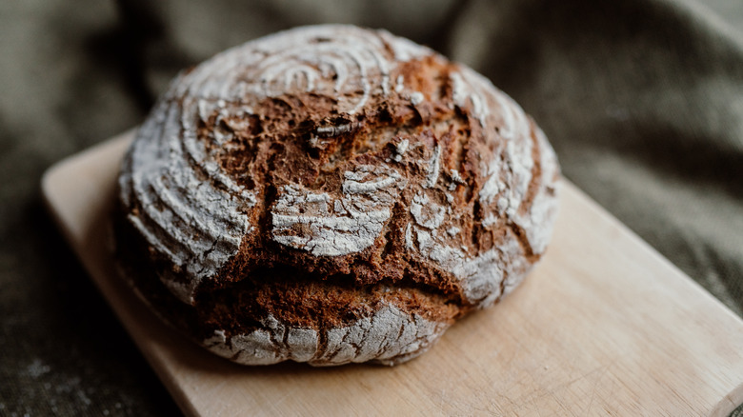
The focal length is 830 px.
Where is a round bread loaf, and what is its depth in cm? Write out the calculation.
Pixel: (331, 197)
Edges: (117, 220), (555, 178)
Size in the image = sqrt((555 - 117)^2 + (220 - 178)^2) = 440 px
Physical size: about 21.0 cm
Depth = focal length * physical size / size in the image = 830 * 21.0 / 440 = 39.6 cm
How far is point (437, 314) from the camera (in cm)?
39.8
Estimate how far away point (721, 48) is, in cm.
52.4
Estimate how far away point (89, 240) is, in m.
0.463
